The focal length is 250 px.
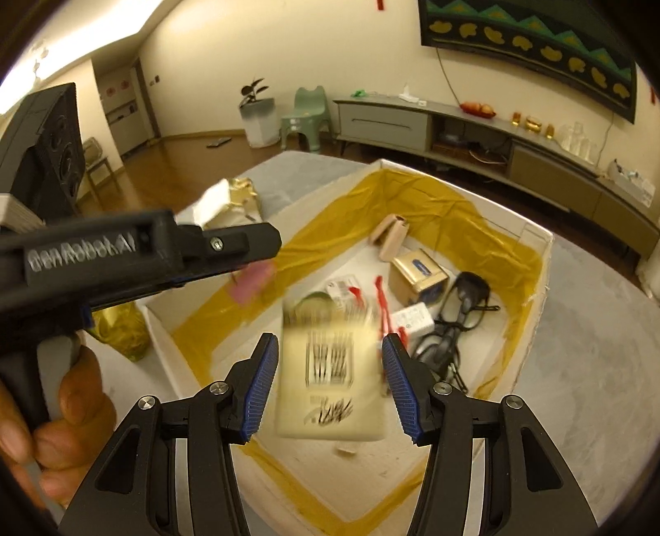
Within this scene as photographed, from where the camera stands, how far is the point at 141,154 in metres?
3.38

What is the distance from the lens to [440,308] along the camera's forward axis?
0.868 feet

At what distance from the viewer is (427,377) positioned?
0.08m

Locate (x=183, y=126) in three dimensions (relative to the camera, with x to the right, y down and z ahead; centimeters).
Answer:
(-229.9, -236.5, 312.5)

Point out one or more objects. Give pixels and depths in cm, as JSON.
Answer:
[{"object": "blurred gold tissue pack", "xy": [330, 371], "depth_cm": 9.8}, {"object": "white box", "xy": [536, 264], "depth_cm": 19.5}]

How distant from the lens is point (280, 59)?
1.62 metres

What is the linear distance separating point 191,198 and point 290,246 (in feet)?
5.71

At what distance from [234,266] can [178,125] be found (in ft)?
15.22

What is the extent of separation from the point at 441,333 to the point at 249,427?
0.22m

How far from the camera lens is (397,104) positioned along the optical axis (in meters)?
1.19

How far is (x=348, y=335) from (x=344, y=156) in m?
1.82

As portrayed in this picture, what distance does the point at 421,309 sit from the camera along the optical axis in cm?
24.6

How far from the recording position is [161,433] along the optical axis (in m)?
0.06

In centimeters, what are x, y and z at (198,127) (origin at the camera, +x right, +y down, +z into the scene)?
(-188.0, -213.9, 293.7)

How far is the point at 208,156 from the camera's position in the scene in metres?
2.22

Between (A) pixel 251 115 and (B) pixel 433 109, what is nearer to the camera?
(B) pixel 433 109

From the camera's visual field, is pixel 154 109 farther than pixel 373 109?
Yes

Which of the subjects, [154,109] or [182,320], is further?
[154,109]
